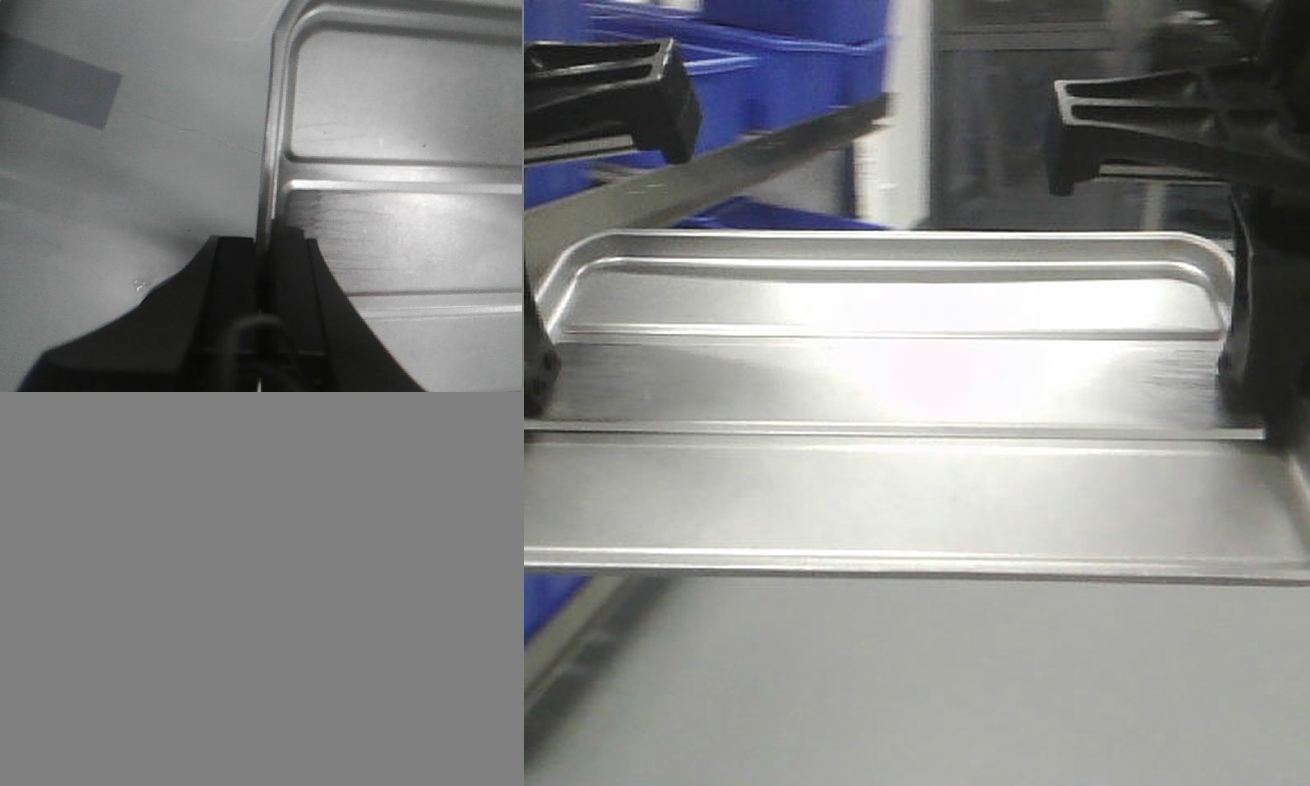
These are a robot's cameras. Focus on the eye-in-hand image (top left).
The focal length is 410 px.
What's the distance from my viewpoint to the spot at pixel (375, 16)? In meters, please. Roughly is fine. 0.14
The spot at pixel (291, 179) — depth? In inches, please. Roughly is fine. 6
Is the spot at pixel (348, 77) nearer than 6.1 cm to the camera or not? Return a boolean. false
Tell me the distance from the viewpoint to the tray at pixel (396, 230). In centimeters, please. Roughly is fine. 16
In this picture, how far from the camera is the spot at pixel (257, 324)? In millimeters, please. 82
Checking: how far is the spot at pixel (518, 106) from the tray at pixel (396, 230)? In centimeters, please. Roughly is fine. 7
